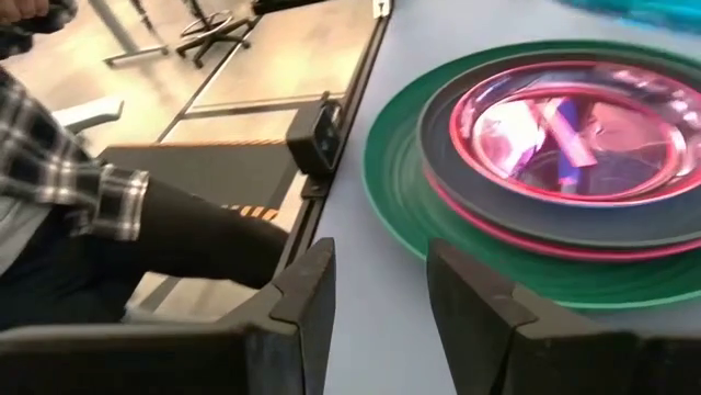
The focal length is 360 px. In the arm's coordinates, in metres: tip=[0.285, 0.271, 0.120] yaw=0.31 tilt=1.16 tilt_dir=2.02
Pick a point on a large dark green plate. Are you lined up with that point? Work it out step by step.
Large dark green plate: pixel (395, 188)
Spot straight below the gripper: (437, 383)
Error right in the image: about -0.006 m
Error up in the image: about 0.127 m
Image right, in the arm's axes = (cos(yaw), sin(yaw)) = (cos(0.31), sin(0.31)) = (0.952, 0.305)
Image up, in the arm's axes = (-sin(yaw), cos(yaw)) = (-0.305, 0.952)
Move = error right * image right + error up * image up = -0.006 * (0.952, 0.305) + 0.127 * (-0.305, 0.952) = (-0.044, 0.119) m
New position = tip + move = (0.285, 0.271) + (-0.044, 0.119) = (0.241, 0.390) m
Length of the move = sqrt((-0.044)^2 + 0.119^2) = 0.127 m
Lined up (within 0.02 m)? 0.127 >= 0.02, so no
